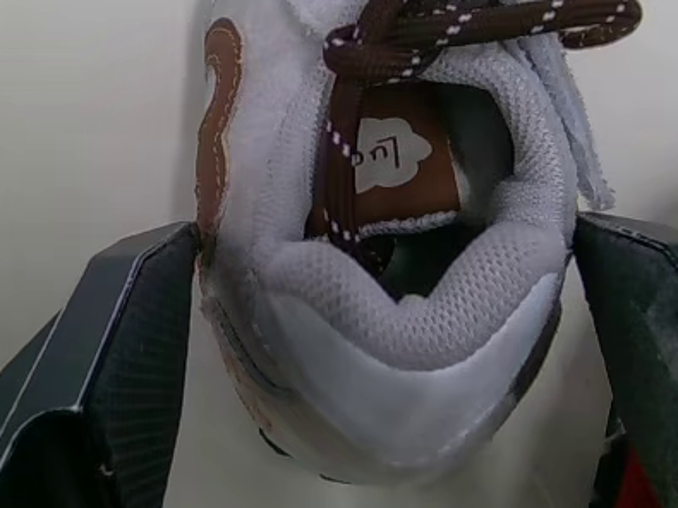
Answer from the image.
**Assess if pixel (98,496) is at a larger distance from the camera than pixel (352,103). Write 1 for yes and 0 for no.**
0

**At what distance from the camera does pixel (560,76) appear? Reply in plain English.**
The image puts pixel (560,76) at a depth of 100 millimetres.

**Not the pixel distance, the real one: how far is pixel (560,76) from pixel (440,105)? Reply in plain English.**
The real-world distance between pixel (560,76) and pixel (440,105) is approximately 18 millimetres.

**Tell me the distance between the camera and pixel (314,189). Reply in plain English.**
Looking through the camera, pixel (314,189) is about 92 millimetres away.

